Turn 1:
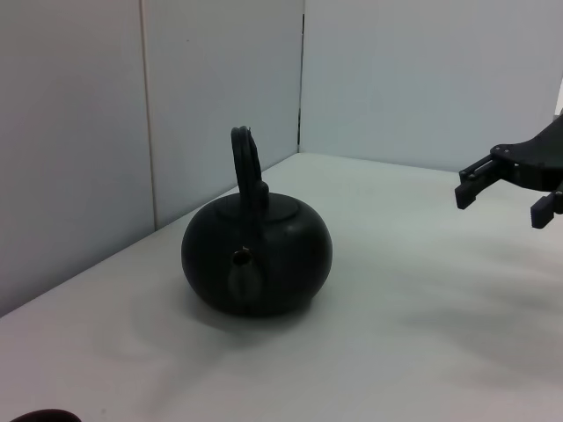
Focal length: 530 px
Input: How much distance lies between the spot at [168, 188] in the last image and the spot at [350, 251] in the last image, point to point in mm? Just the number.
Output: 227
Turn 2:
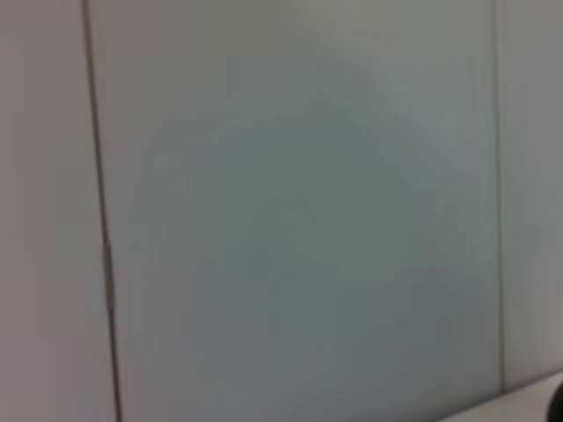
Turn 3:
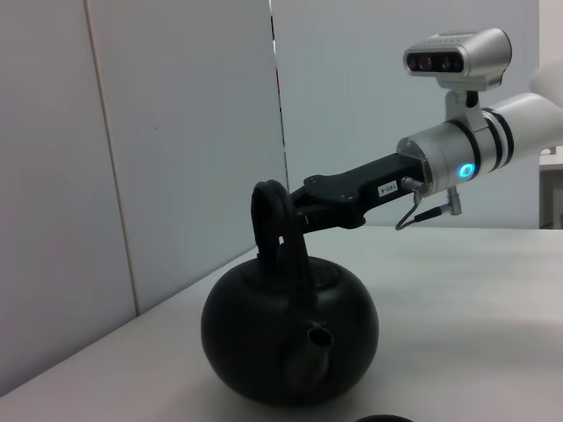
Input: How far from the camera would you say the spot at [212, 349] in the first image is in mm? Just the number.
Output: 417
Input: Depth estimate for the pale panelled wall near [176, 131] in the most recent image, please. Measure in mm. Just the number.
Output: 668
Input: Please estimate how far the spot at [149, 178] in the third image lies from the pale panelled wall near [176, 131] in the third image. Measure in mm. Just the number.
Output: 77
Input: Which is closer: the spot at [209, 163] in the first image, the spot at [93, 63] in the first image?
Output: spot at [93, 63] in the first image
